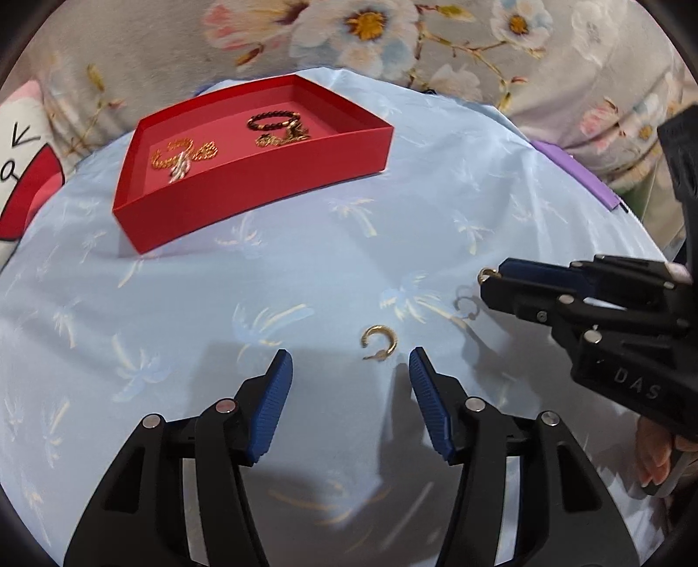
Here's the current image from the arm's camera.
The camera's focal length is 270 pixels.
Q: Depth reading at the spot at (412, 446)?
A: Roughly 0.103 m.
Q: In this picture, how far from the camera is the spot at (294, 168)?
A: Roughly 0.195 m.
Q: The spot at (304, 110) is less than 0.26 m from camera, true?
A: No.
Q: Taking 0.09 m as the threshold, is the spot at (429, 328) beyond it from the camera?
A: Yes.
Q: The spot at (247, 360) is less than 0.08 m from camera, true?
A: No.
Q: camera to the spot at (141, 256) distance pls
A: Roughly 0.163 m.
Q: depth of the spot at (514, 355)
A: Roughly 0.134 m.
